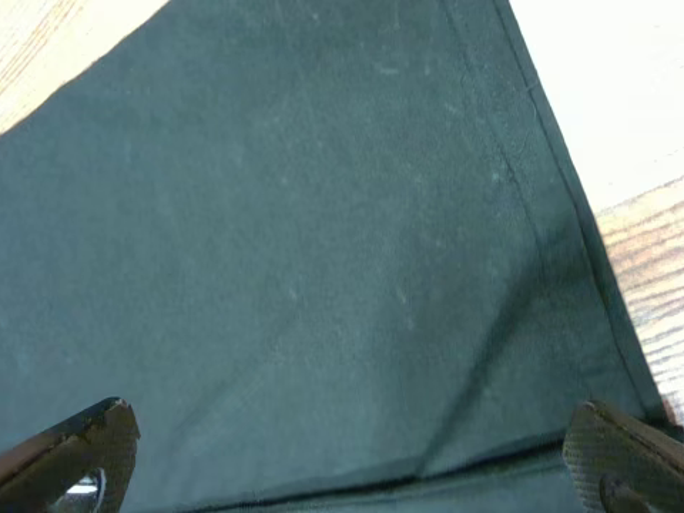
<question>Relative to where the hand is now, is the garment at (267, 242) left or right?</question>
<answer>left</answer>
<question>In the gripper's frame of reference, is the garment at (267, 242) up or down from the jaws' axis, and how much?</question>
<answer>Down 2.4 cm</answer>
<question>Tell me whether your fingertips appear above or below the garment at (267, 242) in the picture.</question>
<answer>Below</answer>
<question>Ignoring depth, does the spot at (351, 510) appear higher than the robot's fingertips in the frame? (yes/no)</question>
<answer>No</answer>
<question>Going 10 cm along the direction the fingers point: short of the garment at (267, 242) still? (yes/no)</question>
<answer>Yes</answer>
